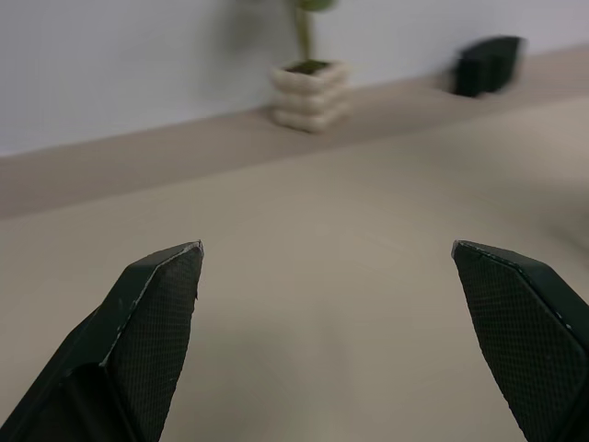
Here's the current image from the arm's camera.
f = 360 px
Input: Estimate the camera's range to the point at column 459, row 271. Give it in cm. A rough figure will do.
Output: 10 cm
Input: Give me the range from the camera to the point at column 559, row 294. Give it in cm. A rough figure will do.
Output: 7 cm
Input: Looking at this photo, what's the depth of the point at column 103, row 337? Give it in cm. A rough figure will do.
Output: 6 cm
Input: The point at column 154, row 282 — depth? Give it in cm. A rough figure will do.
Output: 7 cm
Input: I'd like the distance from the camera to the point at column 560, row 357. Give it in cm. A rough figure will do.
Output: 6 cm
Input: what depth is the point at column 522, row 415 at
Give it in cm. A rough figure will do.
Output: 7 cm
